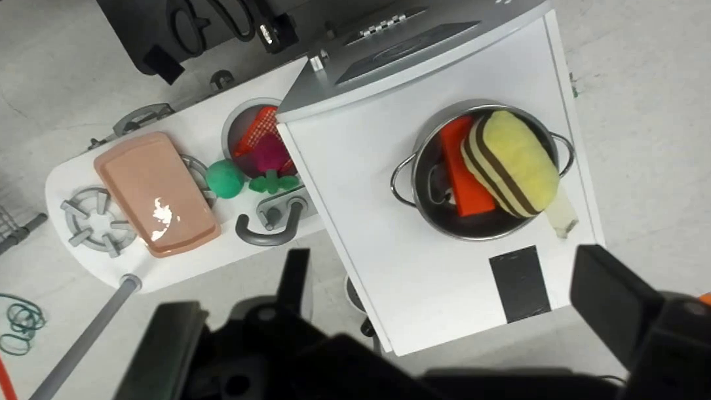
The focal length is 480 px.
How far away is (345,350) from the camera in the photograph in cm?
9.3

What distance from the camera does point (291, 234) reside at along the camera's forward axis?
794 millimetres

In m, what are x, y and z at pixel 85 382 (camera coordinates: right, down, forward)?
(-0.999, 0.677, 1.767)

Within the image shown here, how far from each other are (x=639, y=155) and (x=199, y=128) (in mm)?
1141

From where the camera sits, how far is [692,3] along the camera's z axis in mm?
1142

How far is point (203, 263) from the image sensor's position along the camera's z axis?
38.31 inches

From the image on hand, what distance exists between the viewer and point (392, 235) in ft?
1.63

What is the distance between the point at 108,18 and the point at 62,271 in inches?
51.42

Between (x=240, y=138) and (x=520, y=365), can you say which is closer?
(x=240, y=138)

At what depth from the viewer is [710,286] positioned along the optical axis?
1473 mm

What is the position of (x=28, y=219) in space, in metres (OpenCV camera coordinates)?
(-1.001, 0.060, 1.477)

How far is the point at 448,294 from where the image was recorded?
52.7 cm

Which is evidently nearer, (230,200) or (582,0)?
(230,200)

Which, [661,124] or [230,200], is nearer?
[230,200]

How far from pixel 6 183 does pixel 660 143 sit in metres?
1.85

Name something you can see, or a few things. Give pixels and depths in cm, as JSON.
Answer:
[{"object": "yellow plush toy", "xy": [519, 162], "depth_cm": 37.5}, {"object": "red block", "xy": [463, 184], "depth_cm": 42.4}]

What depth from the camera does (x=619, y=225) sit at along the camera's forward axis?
1.40m

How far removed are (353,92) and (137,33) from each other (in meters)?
0.30
